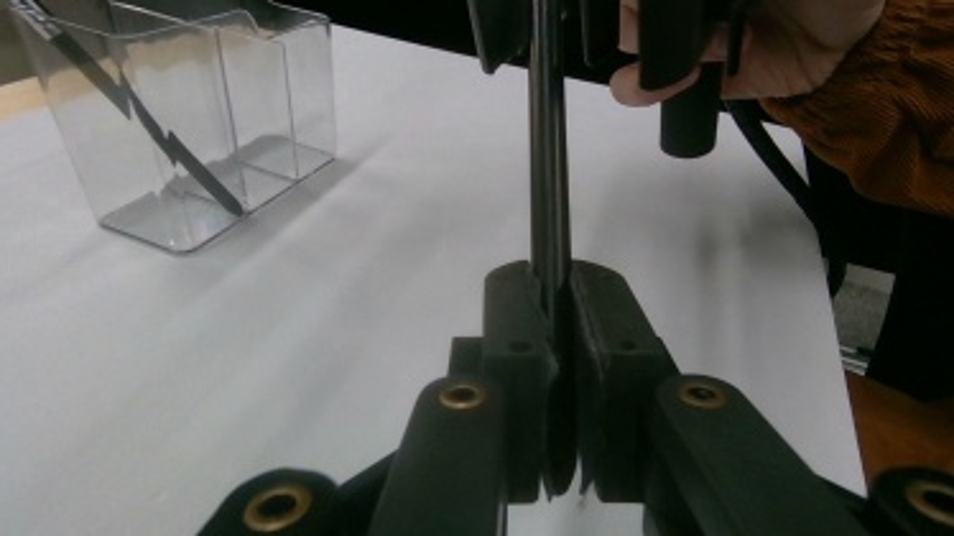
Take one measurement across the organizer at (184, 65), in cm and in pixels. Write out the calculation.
Actual size ≈ 13.6 cm
Edge pixels: (67, 144), (330, 40)
Size in the image = √((330 - 67)² + (144 - 40)²) = 283 px
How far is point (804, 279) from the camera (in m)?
0.31
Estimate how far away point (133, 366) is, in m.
0.21
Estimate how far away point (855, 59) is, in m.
0.26
